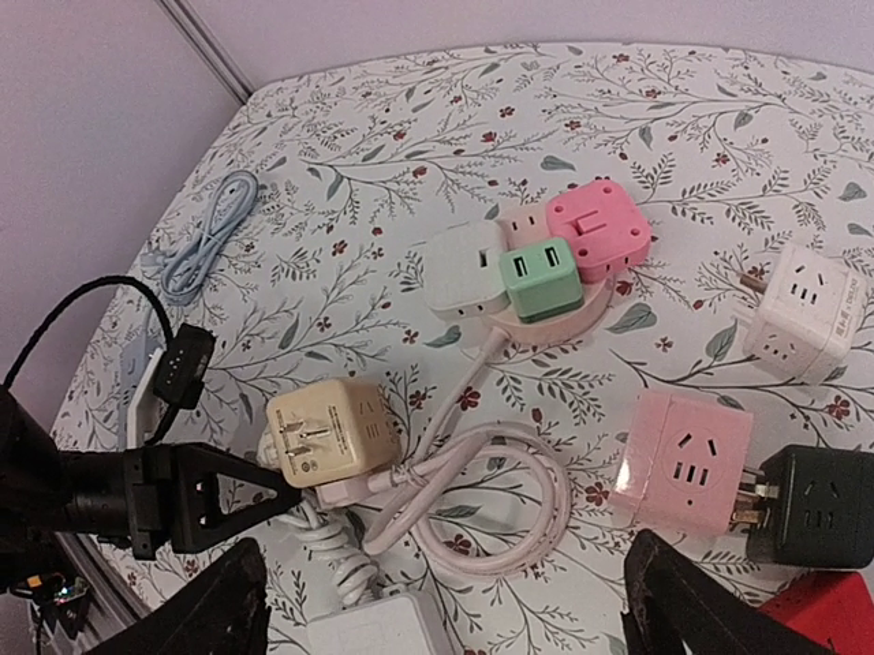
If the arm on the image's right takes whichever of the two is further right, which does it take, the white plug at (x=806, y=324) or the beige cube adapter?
the white plug
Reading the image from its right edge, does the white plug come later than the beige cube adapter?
no
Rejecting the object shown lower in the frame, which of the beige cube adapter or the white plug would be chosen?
the white plug
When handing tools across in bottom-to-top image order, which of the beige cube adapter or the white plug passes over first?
the beige cube adapter
